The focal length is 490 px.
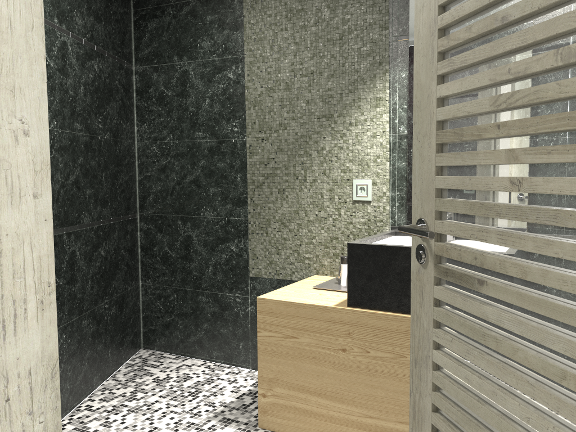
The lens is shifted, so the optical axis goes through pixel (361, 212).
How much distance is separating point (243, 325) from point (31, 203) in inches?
114

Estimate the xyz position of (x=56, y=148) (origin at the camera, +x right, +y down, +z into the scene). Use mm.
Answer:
(-1683, -354, 2711)

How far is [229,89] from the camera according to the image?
3.40 metres

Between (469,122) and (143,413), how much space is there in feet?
8.51

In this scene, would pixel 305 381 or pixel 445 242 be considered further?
pixel 305 381

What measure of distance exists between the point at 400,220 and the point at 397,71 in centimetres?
89

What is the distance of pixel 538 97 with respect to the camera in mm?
1059

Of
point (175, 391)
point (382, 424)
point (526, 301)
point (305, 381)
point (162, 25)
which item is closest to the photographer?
point (526, 301)

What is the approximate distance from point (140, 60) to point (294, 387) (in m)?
2.70

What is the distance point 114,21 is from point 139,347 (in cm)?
243

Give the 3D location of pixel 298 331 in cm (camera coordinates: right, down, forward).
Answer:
(-33, 62, 255)

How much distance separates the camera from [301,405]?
2.57 metres

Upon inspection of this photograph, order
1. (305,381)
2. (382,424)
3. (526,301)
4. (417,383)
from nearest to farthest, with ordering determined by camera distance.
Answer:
(526,301) < (417,383) < (382,424) < (305,381)

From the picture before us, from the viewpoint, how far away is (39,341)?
2.46ft

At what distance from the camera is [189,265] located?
365cm

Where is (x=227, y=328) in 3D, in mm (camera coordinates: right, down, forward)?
(-970, 837, 3549)

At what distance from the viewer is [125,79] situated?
3.59 m

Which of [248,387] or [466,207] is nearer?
[466,207]

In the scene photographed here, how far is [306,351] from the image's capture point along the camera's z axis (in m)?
2.54

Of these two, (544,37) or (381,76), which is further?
(381,76)

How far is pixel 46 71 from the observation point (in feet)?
8.60

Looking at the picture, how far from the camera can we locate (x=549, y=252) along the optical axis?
3.41ft

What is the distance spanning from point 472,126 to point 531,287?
1.44 ft
